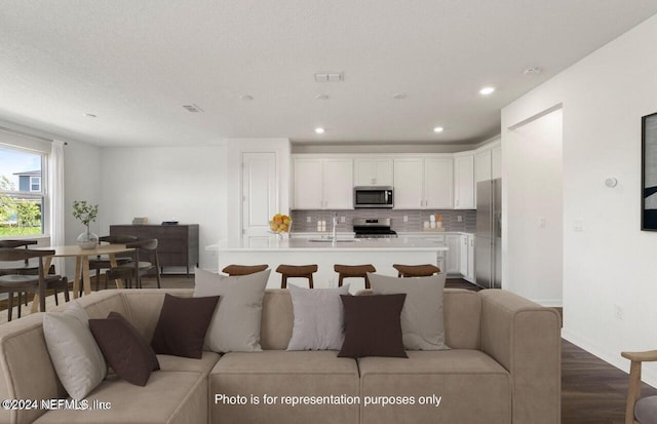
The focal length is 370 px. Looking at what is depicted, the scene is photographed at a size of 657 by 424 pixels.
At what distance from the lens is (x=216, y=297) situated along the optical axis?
235cm

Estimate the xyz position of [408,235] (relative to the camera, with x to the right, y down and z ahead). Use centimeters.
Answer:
(154, 46, 711)

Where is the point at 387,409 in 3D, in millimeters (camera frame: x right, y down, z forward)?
(307, 1025, 1908)

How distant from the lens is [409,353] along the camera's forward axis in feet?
7.24

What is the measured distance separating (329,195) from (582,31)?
4911mm

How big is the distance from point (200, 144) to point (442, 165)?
492 cm

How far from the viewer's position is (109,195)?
791cm

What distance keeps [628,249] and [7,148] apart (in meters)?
7.99

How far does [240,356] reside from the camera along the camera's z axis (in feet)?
7.16

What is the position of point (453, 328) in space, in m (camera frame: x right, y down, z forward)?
(0.81, 0.76, 2.39)

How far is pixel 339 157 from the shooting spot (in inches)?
284

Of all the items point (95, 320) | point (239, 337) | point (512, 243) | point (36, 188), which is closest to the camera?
point (95, 320)

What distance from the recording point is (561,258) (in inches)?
193

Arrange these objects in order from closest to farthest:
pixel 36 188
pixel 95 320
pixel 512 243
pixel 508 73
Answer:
pixel 95 320 < pixel 508 73 < pixel 512 243 < pixel 36 188

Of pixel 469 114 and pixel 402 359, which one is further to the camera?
pixel 469 114

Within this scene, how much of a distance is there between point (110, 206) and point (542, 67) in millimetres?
8143

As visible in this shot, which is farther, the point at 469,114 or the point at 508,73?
the point at 469,114

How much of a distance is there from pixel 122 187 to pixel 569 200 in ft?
26.4

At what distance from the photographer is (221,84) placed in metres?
4.03

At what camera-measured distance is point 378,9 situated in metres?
2.56

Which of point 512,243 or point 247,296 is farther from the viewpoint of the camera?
point 512,243

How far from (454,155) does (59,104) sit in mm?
6404

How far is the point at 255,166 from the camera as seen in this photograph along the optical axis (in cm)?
683
